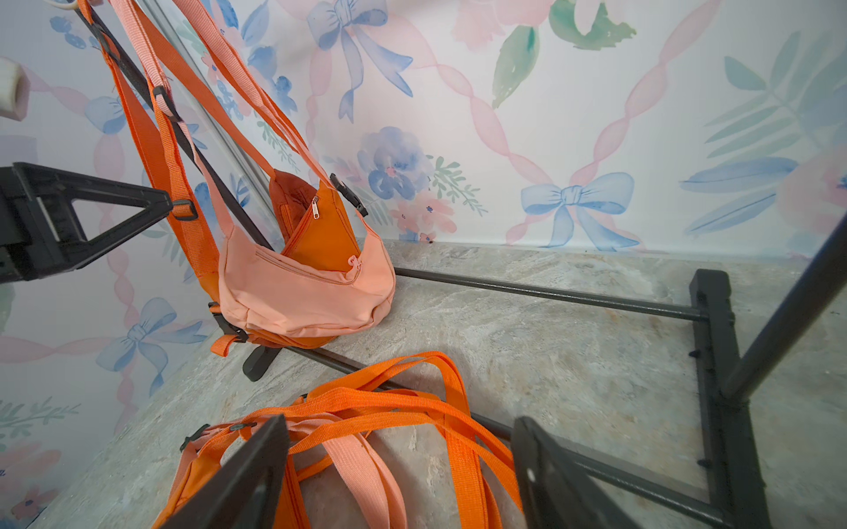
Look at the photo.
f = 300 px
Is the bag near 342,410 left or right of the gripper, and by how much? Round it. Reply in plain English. That's 7cm left.
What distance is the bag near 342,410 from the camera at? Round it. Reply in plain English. The camera is 34cm from the bag near 342,410.
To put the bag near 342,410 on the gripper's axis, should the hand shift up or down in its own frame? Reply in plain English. Move the gripper down.
